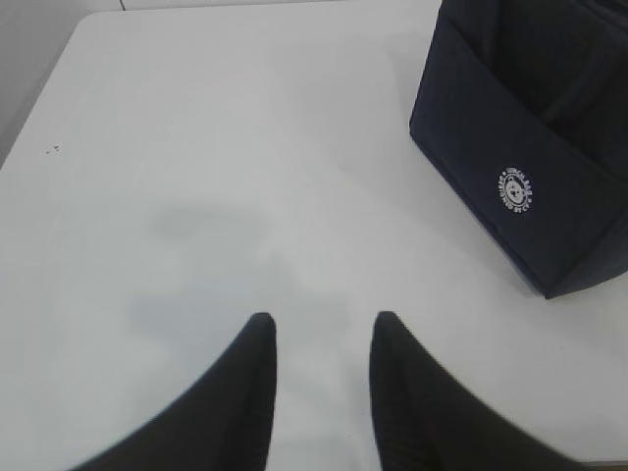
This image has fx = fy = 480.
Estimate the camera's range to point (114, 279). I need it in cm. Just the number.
37.4
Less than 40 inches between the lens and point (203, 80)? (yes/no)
yes
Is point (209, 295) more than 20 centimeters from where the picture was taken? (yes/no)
yes
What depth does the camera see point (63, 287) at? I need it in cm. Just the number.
37.2
